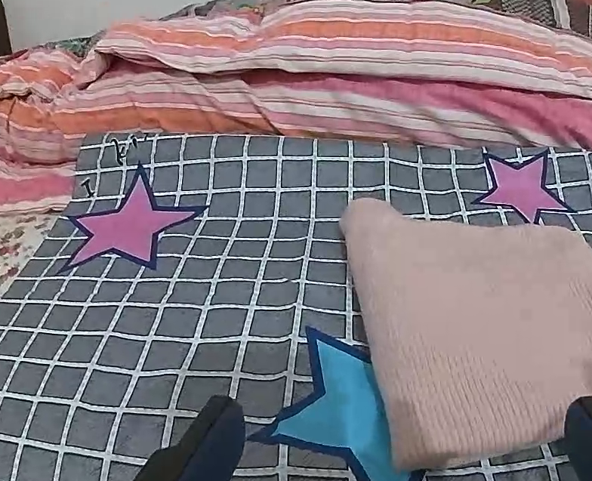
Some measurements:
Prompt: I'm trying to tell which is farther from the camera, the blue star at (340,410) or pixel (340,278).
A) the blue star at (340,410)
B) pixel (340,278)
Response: B

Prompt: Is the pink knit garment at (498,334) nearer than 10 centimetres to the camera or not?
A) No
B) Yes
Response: A

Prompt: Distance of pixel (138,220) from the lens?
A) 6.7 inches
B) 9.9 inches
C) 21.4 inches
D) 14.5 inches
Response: C

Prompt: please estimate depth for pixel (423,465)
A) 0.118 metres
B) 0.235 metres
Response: B

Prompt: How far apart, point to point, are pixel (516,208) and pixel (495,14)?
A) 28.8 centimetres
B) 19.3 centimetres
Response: A

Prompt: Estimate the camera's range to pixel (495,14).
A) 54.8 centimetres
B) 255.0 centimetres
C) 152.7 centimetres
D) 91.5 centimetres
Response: A

